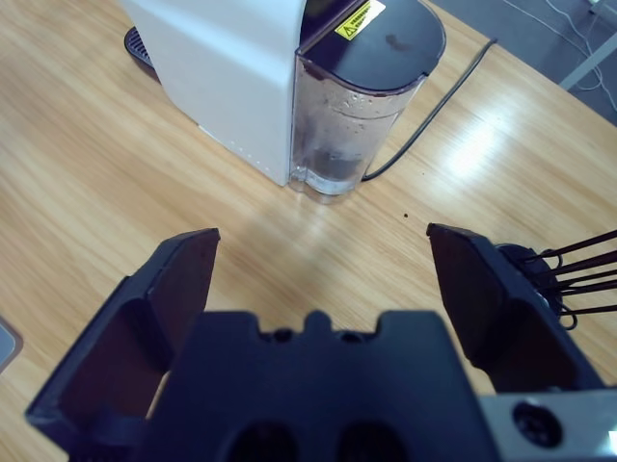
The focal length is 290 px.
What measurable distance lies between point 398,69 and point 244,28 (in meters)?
0.099

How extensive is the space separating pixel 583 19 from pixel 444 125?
8.433 feet

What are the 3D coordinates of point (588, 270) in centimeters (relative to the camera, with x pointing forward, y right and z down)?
(34.9, 33.9, 3.2)

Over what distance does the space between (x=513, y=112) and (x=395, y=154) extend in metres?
0.206

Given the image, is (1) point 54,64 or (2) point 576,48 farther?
(2) point 576,48

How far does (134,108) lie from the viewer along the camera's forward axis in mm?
334

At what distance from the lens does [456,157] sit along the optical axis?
0.374 metres

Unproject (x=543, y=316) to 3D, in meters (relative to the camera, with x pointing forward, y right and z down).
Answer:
(0.066, 0.053, 0.017)

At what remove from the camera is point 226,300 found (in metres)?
0.285

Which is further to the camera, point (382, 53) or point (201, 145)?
point (201, 145)

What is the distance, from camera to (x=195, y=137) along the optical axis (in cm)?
33.3

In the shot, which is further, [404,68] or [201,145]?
[201,145]

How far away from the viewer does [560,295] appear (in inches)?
11.97

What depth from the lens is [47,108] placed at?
0.320 meters

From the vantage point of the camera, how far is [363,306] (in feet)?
0.990

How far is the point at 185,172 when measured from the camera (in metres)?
0.318

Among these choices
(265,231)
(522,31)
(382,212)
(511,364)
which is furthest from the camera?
(522,31)

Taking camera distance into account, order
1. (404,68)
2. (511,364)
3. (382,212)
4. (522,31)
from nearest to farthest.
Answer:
(511,364) → (404,68) → (382,212) → (522,31)

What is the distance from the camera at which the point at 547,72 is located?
158.2 cm

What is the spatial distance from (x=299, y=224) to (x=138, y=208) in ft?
0.557

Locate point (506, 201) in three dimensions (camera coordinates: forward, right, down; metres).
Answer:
(0.364, 0.243, -0.056)

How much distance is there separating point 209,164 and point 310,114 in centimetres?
16.7

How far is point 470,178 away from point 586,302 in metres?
0.202
